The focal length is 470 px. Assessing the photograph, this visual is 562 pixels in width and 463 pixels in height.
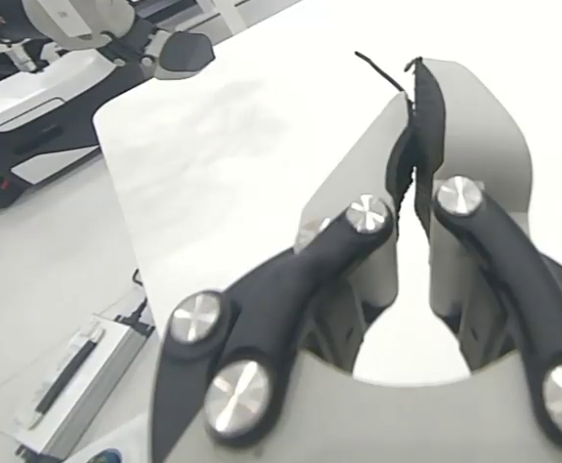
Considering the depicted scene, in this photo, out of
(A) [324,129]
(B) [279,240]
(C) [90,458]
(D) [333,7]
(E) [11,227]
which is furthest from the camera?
(E) [11,227]

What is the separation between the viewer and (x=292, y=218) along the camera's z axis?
0.406 m

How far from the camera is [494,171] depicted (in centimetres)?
8.9

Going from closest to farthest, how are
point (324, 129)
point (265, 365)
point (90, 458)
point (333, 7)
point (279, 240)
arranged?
1. point (265, 365)
2. point (279, 240)
3. point (324, 129)
4. point (333, 7)
5. point (90, 458)

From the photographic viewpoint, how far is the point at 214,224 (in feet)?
1.446

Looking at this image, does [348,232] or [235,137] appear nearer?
[348,232]

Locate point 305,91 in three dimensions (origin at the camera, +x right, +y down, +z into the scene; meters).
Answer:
(0.027, -0.159, 0.504)

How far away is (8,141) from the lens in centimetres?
172.9

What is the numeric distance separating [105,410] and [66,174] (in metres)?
0.994

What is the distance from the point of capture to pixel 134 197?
0.508m

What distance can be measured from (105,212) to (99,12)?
1.406 m

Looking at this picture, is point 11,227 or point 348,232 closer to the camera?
point 348,232

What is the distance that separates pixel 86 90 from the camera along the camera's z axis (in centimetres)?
170.1

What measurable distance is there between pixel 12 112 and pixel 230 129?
55.81 inches

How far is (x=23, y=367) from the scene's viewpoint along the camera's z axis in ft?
4.946

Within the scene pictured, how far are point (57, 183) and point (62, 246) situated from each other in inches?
13.54

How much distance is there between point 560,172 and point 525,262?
0.300 metres

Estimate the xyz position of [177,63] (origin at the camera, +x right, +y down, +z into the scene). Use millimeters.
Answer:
(-90, -149, 409)

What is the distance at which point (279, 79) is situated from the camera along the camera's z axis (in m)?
0.541

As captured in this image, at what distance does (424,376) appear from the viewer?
289mm

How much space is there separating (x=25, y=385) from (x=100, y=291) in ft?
0.786

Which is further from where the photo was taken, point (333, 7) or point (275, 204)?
point (333, 7)

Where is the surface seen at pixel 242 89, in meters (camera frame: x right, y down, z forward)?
(-0.046, -0.175, 0.558)
